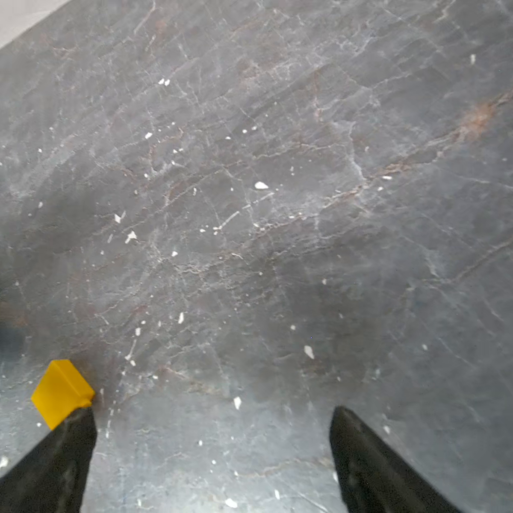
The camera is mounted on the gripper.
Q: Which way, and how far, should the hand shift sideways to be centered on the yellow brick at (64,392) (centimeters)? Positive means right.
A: -11.0
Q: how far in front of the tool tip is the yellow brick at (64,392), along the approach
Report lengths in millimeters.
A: 81
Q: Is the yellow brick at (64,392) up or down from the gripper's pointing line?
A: down
